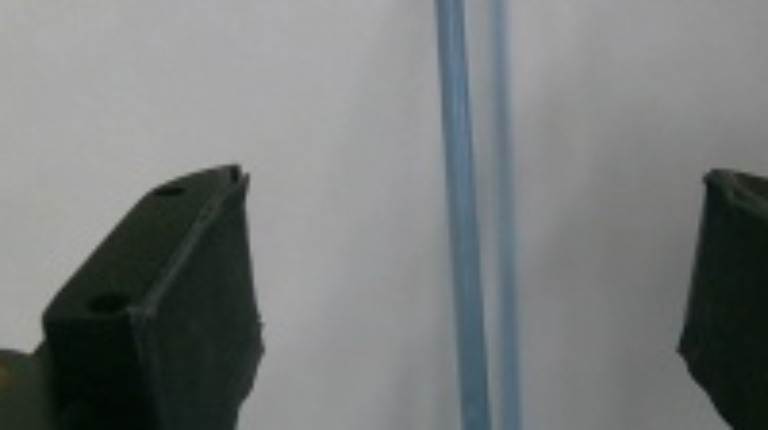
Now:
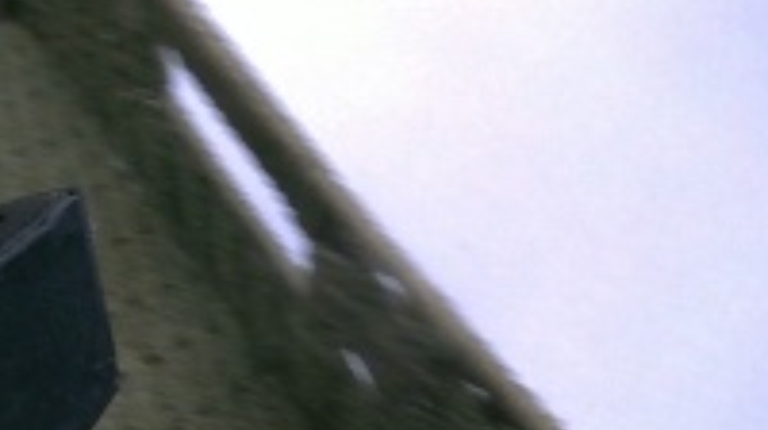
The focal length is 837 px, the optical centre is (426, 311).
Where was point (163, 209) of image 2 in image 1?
out of view
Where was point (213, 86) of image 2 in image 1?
out of view
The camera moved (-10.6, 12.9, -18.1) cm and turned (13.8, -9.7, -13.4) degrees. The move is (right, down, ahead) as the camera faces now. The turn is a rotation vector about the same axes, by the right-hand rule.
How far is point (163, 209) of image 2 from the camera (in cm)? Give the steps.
In image 1: out of view, so can't triangulate
Depth ≈ 29.9 cm
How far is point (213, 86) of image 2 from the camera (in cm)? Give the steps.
In image 1: out of view, so can't triangulate
Depth ≈ 19.9 cm
